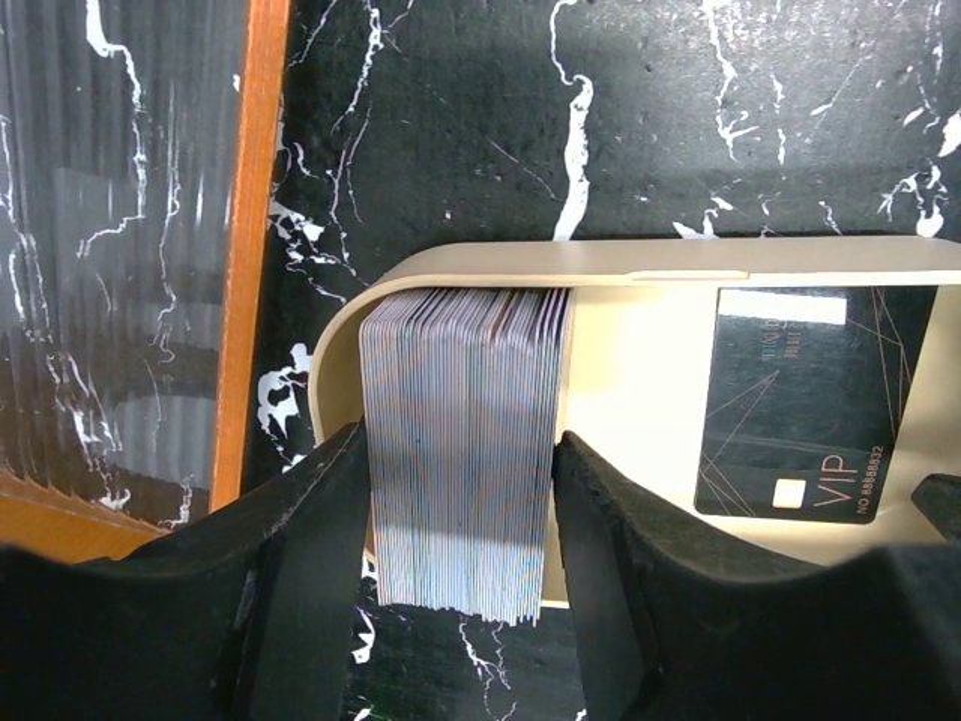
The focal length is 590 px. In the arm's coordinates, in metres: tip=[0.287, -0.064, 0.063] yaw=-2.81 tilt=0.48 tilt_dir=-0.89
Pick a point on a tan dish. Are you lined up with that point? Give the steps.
Tan dish: at (668, 307)
Where the gripper would land: (462, 439)
Error right in the image ≈ 0.053 m
Error up in the image ≈ 0.024 m
Image right, in the arm's axes = (cos(yaw), sin(yaw)) = (cos(-2.81), sin(-2.81)) = (-0.946, -0.326)
Image up, in the arm's axes = (-sin(yaw), cos(yaw)) = (0.326, -0.946)
Move = error right × image right + error up × image up = 0.053 × (-0.946, -0.326) + 0.024 × (0.326, -0.946) = (-0.042, -0.040) m
Goal = tip + move = (0.287, -0.064) + (-0.042, -0.040) = (0.245, -0.104) m
Distance to move = √((-0.042)² + (-0.040)²) = 0.058 m
Lined up (within 0.02 m)? 0.058 ≥ 0.02, so no
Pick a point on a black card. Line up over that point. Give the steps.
Black card: at (813, 364)
Where the gripper would land: (462, 439)
Error right in the image ≈ 0.094 m
Error up in the image ≈ 0.010 m
Image right, in the arm's axes = (cos(yaw), sin(yaw)) = (cos(-2.81), sin(-2.81)) = (-0.946, -0.326)
Image up, in the arm's axes = (-sin(yaw), cos(yaw)) = (0.326, -0.946)
Move = error right × image right + error up × image up = 0.094 × (-0.946, -0.326) + 0.010 × (0.326, -0.946) = (-0.086, -0.040) m
Goal = tip + move = (0.287, -0.064) + (-0.086, -0.040) = (0.201, -0.104) m
Distance to move = √((-0.086)² + (-0.040)²) = 0.095 m
Lined up to begin with (within 0.02 m)? 0.095 ≥ 0.02, so no
